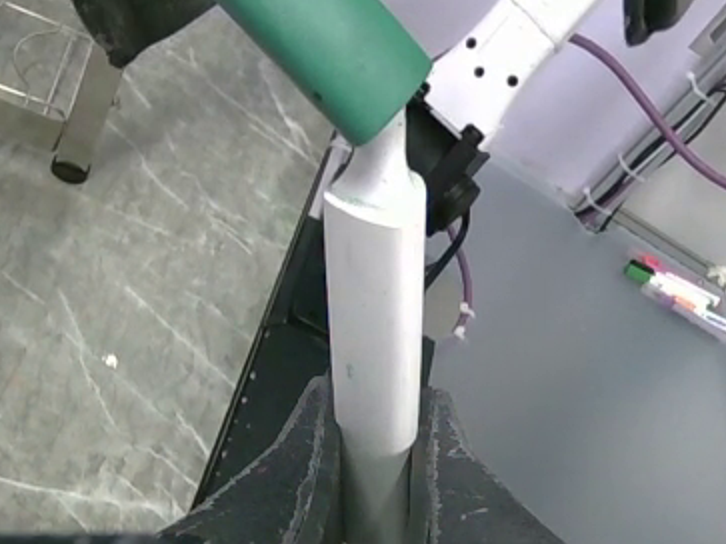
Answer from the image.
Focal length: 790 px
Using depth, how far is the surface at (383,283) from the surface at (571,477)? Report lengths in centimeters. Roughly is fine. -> 53 cm.
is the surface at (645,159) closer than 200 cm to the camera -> Yep.
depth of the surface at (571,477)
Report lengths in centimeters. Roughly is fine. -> 58 cm.
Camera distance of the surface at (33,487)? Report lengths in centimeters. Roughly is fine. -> 39 cm.
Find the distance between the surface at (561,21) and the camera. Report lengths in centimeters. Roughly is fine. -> 48 cm.
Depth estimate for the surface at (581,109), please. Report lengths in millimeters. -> 823 mm.
